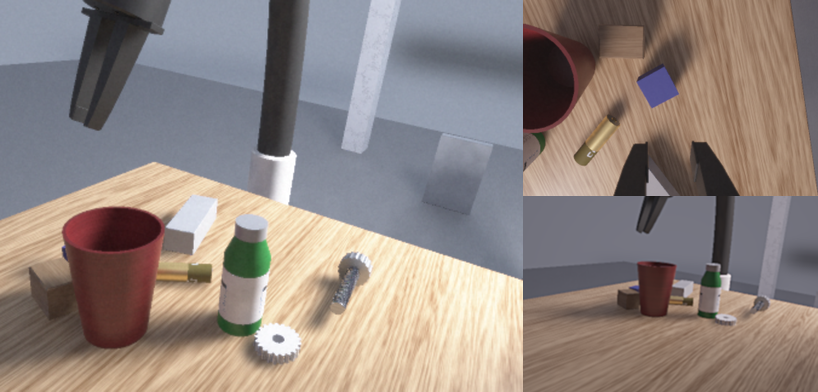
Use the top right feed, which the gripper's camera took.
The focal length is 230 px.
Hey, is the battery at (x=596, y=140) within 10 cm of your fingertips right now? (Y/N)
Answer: N
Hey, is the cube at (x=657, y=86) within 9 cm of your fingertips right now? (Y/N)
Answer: N
